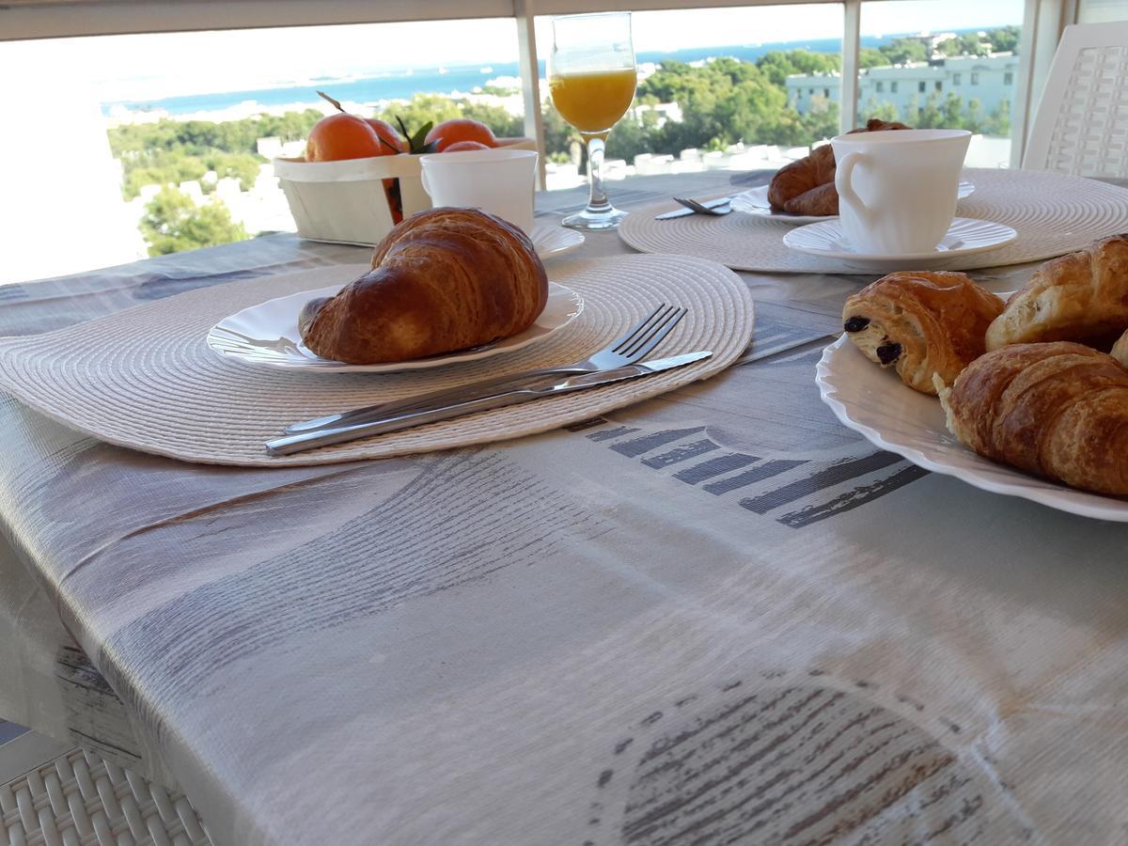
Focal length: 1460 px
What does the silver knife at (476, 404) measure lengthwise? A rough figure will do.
196 mm
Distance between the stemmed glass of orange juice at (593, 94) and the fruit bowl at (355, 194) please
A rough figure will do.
212 mm
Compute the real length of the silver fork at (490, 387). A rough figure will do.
194 mm
